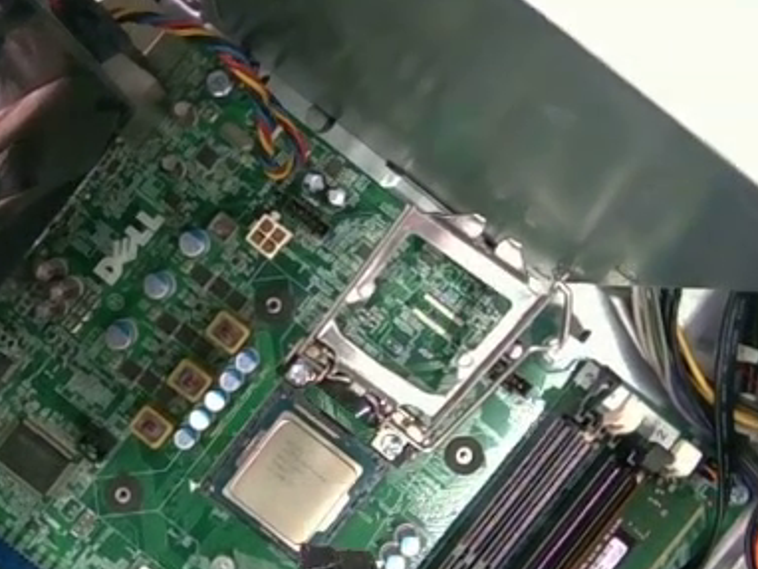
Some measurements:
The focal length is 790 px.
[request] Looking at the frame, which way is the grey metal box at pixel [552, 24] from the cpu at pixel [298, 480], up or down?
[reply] up
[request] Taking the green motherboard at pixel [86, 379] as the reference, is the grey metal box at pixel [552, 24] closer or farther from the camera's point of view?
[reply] closer
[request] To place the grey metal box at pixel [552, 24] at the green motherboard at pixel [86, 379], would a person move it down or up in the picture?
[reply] down
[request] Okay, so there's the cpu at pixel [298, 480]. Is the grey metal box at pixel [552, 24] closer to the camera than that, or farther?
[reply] closer
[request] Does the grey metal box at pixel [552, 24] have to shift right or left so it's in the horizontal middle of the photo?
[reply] left
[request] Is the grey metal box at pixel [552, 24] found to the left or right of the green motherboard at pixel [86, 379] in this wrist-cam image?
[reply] right
